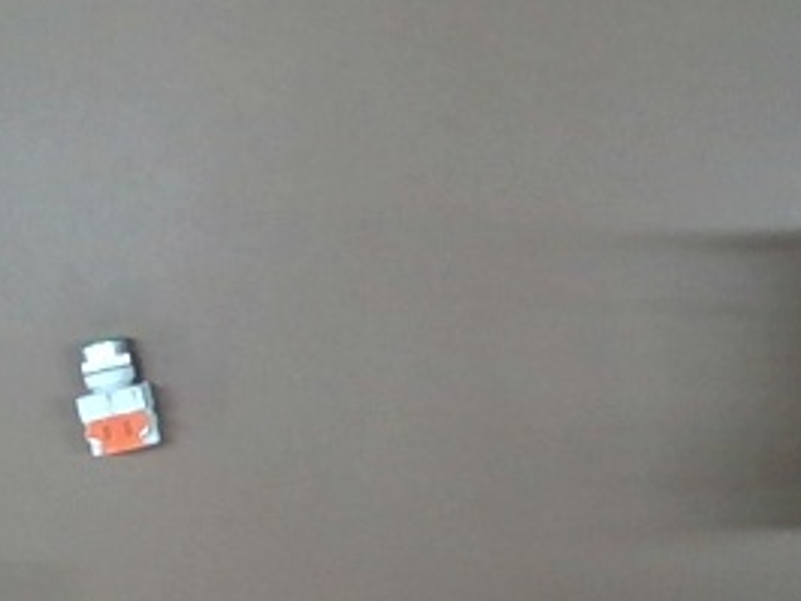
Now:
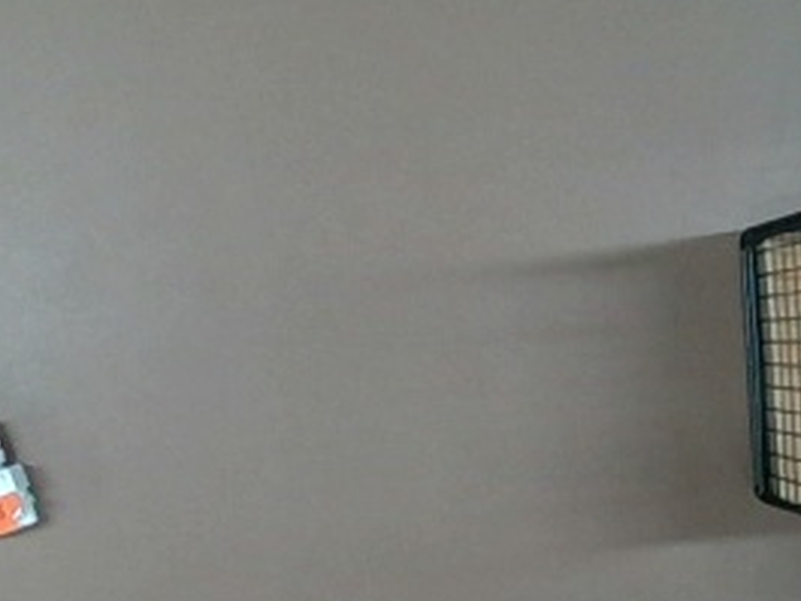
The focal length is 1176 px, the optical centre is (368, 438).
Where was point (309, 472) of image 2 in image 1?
[433, 421]
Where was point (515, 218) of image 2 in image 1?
[667, 189]
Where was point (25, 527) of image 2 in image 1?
[148, 445]
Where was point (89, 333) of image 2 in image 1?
[230, 259]
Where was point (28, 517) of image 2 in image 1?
[152, 436]
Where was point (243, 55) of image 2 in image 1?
out of view
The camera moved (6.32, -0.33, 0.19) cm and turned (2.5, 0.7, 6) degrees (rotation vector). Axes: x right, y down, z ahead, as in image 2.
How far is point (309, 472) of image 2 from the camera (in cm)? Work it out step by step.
Same point in image 1: (433, 421)
Lens distortion: small
Corrected for the turn = (433, 421) rotated by (-2.5, -0.7, -6) degrees = (419, 466)
Disparity in x = 419 − 309 = 110 px
Pixels from centre = 419 − 368 = 51 px
Depth = (focal length × move right − pixels from centre × move ahead) ÷ disparity = (1176 × 6.32 − 51 × 0.19) ÷ 110 = (7432.32 − 9.69) ÷ 110 = 7422.63 ÷ 110 = 67.5 cm
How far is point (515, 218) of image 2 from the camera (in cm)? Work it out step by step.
Same point in image 1: (667, 189)
Lens distortion: small
Corrected for the turn = (667, 189) rotated by (-2.5, -0.7, -6) degrees = (625, 214)
Disparity in x = 625 − 515 = 110 px
Pixels from centre = 625 − 368 = 257 px
Depth = (focal length × move right − pixels from centre × move ahead) ÷ disparity = (1176 × 6.32 − 257 × 0.19) ÷ 110 = (7432.32 − 48.83) ÷ 110 = 7383.49 ÷ 110 = 67.1 cm
